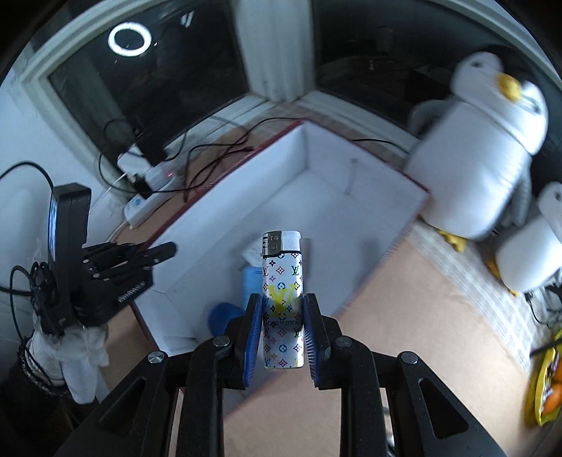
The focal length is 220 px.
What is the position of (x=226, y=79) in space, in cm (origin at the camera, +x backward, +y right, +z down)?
(-36.4, -12.1, -36.1)

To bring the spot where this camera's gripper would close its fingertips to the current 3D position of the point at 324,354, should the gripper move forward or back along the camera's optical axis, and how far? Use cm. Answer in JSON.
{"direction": "back", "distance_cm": 5.7}

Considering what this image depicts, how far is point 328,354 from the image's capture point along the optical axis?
73mm

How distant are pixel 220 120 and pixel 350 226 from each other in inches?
13.98

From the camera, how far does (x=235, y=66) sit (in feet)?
1.152

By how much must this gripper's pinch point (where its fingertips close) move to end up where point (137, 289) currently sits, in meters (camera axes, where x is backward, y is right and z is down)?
(-0.027, -0.127, 0.003)

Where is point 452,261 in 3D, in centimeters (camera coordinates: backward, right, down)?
(-25.1, 25.6, 2.6)

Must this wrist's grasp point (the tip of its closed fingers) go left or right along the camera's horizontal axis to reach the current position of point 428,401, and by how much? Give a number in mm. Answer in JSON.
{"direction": "right", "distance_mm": 48}

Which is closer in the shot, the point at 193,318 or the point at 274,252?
the point at 274,252

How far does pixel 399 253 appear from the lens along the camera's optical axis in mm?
268

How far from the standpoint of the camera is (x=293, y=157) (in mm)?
297

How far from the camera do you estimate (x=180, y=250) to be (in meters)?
0.251

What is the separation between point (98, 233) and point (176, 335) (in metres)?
0.285

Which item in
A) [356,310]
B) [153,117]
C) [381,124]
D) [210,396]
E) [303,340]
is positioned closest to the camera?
[210,396]

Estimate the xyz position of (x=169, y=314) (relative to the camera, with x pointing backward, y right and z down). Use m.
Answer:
(-0.243, -0.145, 0.091)

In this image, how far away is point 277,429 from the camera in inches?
7.58

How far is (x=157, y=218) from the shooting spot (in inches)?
13.35

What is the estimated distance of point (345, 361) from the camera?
0.225ft

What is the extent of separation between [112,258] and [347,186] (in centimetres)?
31.6

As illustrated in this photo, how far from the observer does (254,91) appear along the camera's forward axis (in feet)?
1.385

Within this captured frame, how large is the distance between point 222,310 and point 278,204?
16.7 cm

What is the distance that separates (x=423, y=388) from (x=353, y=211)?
0.891 feet

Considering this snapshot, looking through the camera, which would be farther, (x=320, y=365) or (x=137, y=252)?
(x=137, y=252)

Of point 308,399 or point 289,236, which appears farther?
point 308,399

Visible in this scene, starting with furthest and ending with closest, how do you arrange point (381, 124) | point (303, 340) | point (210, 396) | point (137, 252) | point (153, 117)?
point (381, 124) > point (153, 117) > point (137, 252) > point (303, 340) > point (210, 396)

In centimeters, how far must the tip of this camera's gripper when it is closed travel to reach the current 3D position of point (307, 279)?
14.1

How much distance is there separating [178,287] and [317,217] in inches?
8.67
